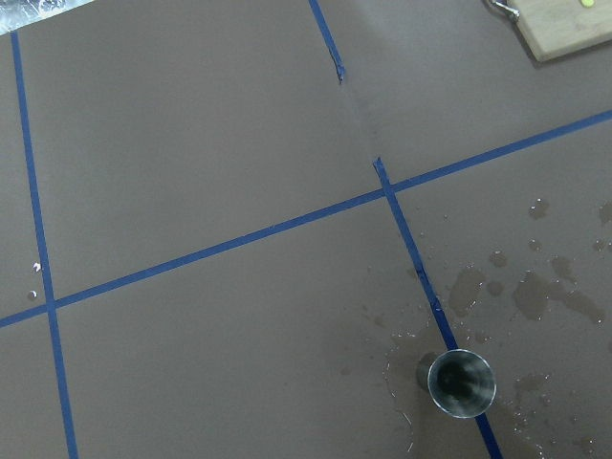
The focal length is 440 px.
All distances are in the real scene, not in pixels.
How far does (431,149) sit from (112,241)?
37.8cm

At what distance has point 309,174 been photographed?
504 mm

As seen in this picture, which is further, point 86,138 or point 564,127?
point 86,138

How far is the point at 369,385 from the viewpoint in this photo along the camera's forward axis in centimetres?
44.0

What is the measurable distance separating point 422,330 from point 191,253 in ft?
0.855

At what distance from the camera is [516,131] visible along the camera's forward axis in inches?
19.16

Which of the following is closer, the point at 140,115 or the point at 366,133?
the point at 366,133

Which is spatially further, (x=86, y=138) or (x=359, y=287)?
(x=86, y=138)

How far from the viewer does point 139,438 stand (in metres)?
0.454

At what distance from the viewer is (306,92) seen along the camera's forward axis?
20.92 inches

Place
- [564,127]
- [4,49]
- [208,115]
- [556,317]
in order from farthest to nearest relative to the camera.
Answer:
[4,49] > [208,115] > [564,127] > [556,317]

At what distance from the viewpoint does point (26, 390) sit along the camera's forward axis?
48.2 cm

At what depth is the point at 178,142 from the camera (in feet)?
1.758

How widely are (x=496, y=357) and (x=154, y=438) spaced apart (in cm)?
35.2

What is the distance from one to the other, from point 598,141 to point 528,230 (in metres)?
0.128

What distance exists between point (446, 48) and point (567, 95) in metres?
0.144

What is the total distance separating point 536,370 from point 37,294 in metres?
0.539

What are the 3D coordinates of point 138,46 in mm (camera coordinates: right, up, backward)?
(-219, 242, -578)

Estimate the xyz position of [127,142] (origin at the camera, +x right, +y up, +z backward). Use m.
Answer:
(-0.219, 0.110, -0.545)

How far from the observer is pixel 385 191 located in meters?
0.488

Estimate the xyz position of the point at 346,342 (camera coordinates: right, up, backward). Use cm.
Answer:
(4.1, -11.3, -45.3)

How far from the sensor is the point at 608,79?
0.488 m

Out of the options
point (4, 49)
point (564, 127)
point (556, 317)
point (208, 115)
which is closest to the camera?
point (556, 317)
